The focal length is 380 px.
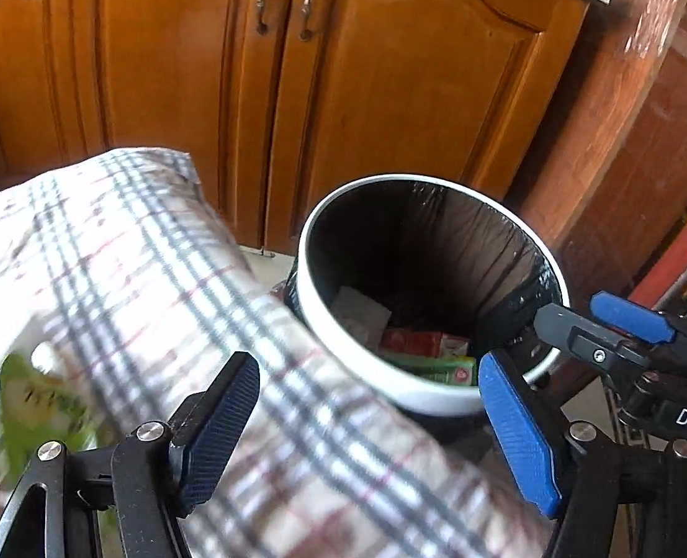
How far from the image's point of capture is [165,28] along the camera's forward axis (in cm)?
50.3

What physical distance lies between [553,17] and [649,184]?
0.297 metres

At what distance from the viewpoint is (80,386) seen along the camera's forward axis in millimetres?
174

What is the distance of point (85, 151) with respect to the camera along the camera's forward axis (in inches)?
27.49

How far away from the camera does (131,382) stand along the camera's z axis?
0.607ft

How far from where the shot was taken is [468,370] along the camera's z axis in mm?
298

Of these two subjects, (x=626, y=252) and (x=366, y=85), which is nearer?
(x=626, y=252)

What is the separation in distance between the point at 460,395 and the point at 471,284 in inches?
7.42

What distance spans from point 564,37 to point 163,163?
0.592 m

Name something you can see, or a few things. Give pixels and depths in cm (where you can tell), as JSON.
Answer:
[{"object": "blurred green pouch", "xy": [36, 414]}, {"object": "plaid-clothed desk", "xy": [322, 501], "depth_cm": 16.3}]

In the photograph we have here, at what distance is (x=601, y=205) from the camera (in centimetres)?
47.1

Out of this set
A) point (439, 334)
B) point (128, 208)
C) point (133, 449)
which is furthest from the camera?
point (439, 334)

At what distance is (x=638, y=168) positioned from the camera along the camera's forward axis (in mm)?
388

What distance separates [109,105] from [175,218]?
0.591 metres

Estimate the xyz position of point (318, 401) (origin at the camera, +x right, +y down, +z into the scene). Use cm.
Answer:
(-1.3, 6.4, 19.2)

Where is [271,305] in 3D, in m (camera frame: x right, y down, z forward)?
(-0.043, 0.016, 0.227)

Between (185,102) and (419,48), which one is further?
(185,102)

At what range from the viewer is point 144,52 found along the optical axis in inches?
21.03
